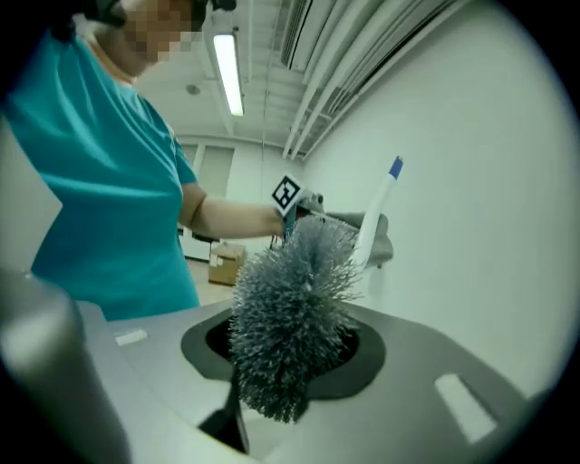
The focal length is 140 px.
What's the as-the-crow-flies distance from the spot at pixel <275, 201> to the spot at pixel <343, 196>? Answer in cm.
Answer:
116.7
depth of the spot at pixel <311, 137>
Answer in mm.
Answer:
2300
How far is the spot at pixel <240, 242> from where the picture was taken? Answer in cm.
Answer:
268.6
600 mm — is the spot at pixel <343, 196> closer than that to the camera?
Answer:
Nope.
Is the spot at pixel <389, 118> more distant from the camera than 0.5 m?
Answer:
Yep.
